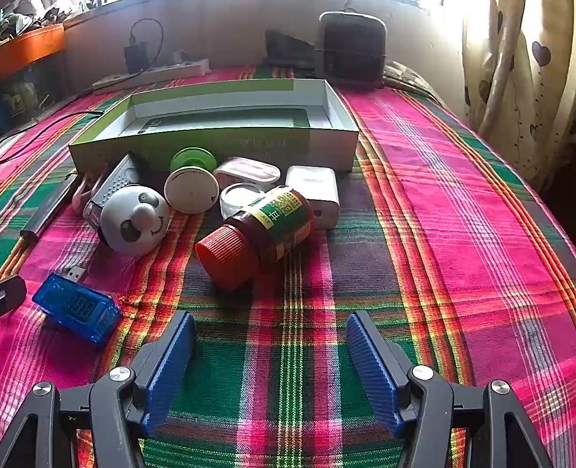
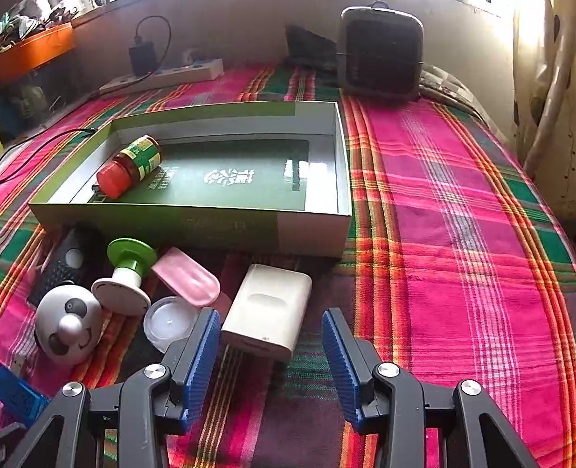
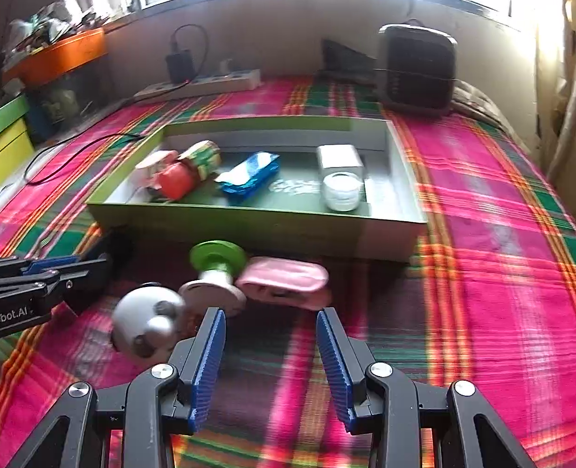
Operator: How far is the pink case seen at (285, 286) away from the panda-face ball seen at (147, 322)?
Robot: 0.073m.
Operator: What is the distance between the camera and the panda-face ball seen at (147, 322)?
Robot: 0.127m.
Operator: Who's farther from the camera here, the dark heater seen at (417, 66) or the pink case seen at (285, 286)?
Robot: The dark heater.
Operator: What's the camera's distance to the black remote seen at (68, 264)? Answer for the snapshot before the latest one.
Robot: 0.137m.
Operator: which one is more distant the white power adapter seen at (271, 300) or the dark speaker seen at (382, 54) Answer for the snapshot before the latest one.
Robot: The dark speaker.
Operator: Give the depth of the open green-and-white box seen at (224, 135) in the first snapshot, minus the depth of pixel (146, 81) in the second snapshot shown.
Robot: -0.242m.
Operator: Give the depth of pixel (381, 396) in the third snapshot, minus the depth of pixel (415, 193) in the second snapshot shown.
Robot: -0.139m.
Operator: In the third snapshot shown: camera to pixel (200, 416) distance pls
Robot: 0.068m.
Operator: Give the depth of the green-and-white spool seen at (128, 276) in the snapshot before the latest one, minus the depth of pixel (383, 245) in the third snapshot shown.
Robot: -0.038m.
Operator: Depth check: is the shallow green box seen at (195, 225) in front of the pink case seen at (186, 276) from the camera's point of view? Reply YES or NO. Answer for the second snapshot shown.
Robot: NO.
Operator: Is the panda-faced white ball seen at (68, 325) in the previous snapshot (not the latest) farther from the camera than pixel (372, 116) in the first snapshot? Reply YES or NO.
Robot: NO.
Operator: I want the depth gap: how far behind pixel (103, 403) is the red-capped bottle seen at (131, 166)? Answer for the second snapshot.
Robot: 0.141m.
